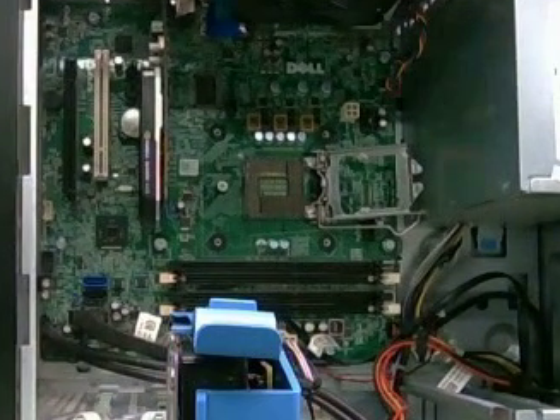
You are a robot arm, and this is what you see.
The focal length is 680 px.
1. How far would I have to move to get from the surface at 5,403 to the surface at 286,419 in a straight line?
Roughly 19.2 cm.
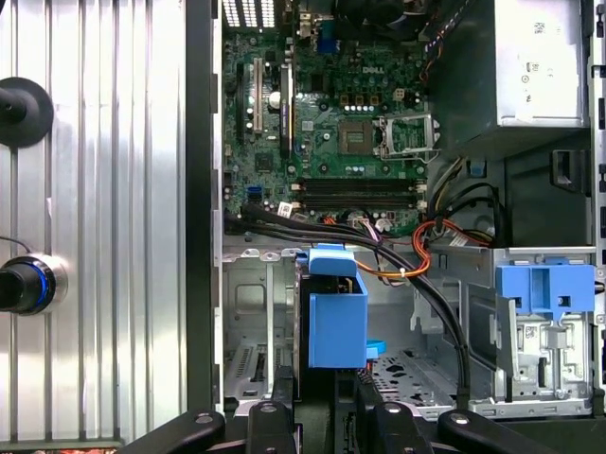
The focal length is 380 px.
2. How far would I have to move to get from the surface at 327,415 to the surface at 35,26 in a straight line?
Roughly 55.6 cm.
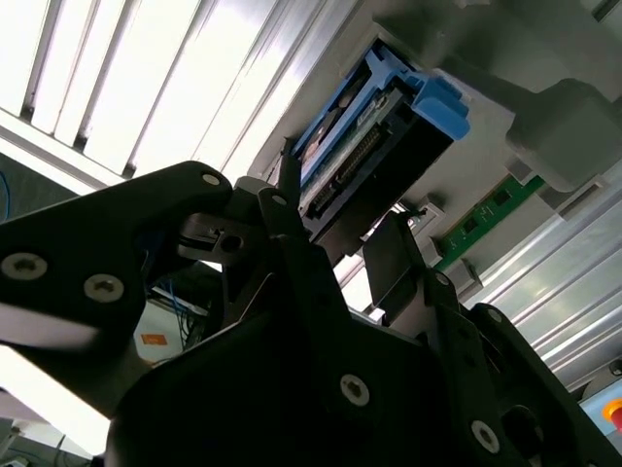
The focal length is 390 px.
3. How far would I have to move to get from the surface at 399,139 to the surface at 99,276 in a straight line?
Roughly 9.1 cm.
